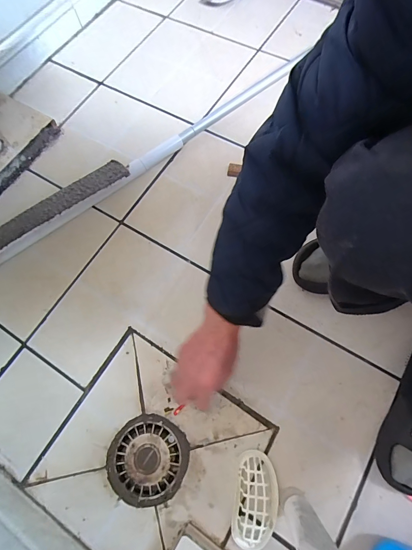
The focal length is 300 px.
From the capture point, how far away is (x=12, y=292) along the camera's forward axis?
0.610 meters

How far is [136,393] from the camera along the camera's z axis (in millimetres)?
526

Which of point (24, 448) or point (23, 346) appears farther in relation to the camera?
point (23, 346)

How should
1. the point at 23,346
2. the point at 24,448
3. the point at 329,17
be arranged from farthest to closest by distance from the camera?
the point at 329,17
the point at 23,346
the point at 24,448

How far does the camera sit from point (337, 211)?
0.212 metres

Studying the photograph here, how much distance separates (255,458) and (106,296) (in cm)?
38.0

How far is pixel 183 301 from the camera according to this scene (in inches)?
22.93

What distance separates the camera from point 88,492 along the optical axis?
475 mm

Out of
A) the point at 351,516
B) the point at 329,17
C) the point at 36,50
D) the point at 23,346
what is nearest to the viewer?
the point at 351,516

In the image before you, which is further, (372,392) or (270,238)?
(372,392)

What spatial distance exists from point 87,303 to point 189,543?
0.409 metres

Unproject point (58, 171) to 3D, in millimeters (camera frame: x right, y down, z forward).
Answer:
(-337, -236, 687)

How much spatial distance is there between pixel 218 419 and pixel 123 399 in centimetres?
16.9

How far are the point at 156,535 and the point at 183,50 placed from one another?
1.042 metres

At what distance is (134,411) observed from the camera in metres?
0.516

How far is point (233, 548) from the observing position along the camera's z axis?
43.8 centimetres

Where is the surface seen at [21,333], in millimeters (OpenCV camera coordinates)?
(-352, 111, 571)

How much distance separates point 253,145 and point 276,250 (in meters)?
0.121

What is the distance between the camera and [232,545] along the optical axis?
44.0cm

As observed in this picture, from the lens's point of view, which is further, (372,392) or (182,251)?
(182,251)

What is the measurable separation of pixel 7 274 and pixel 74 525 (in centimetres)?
46.9

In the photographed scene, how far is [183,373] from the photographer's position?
43.3cm

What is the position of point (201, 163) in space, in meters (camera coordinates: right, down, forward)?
(-0.011, -0.255, 0.689)
